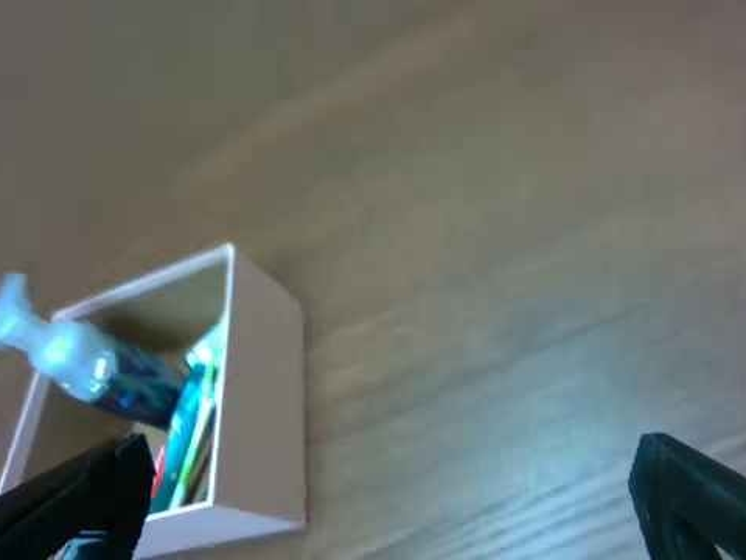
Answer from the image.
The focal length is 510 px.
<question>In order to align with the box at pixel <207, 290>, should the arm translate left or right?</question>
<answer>Confirmed: left.</answer>
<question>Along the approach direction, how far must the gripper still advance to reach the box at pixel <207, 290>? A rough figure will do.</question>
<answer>About 0.30 metres.</answer>
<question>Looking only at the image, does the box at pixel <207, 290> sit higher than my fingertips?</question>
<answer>Yes.</answer>
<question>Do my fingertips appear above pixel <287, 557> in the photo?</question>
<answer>Yes.</answer>
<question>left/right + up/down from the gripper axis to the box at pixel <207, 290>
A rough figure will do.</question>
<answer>It's 0.15 metres to the left and 0.11 metres down.</answer>
